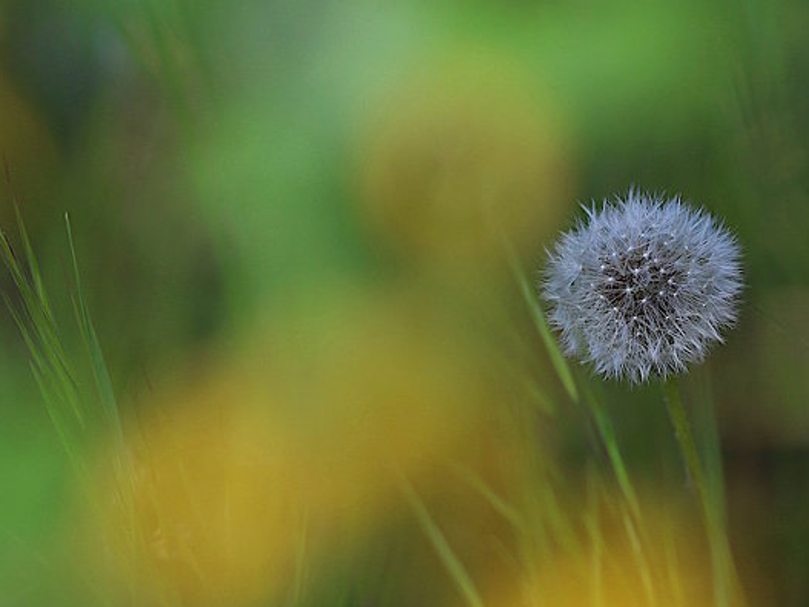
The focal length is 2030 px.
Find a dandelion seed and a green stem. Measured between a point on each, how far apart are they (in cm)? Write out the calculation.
Dandelion seed: at (643, 288), depth ≈ 40.2 cm
Green stem: at (716, 557), depth ≈ 41.9 cm
Difference across the image ≈ 5.7 cm
Depth difference = 41.9 − 40.2 = 1.7 cm
Total distance = √(difference across the image² + depth difference²) = √(5.7² + 1.7²) = 5.9 cm
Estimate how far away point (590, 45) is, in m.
0.483
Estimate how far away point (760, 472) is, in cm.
52.5
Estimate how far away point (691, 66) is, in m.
0.484
